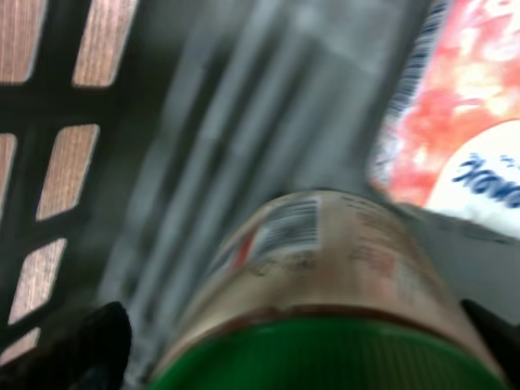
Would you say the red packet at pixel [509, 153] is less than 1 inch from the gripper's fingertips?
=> Nope
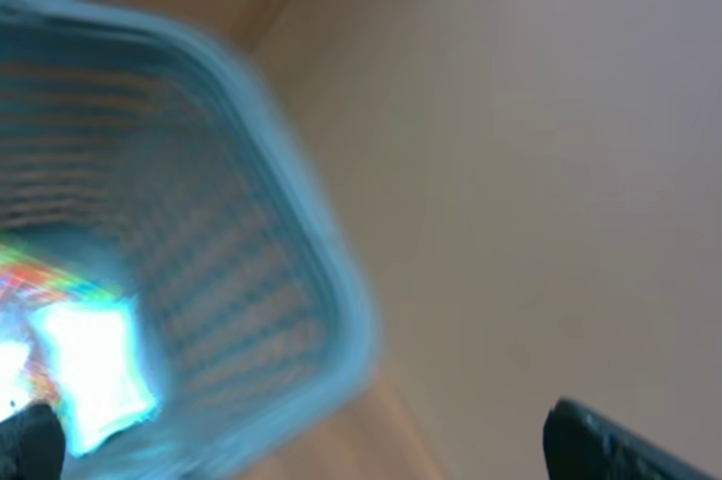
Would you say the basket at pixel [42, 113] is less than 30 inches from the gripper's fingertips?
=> Yep
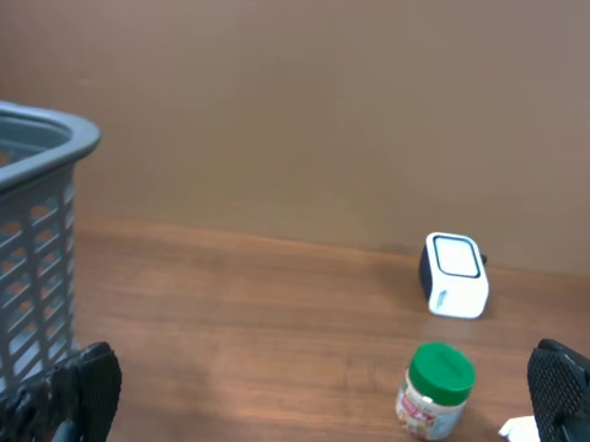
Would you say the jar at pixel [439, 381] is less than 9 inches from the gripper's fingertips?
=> Nope
